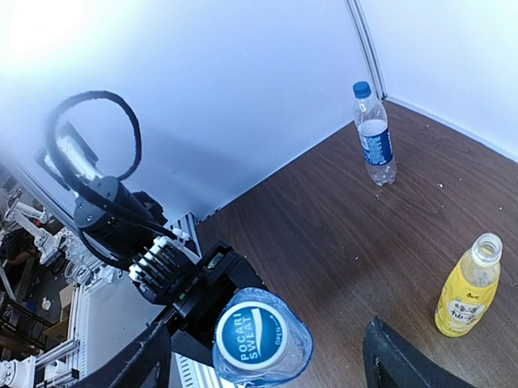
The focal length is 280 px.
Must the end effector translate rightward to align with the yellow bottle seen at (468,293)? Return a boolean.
True
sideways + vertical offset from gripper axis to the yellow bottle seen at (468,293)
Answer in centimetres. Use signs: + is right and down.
21, 9
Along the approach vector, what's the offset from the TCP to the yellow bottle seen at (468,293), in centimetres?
9
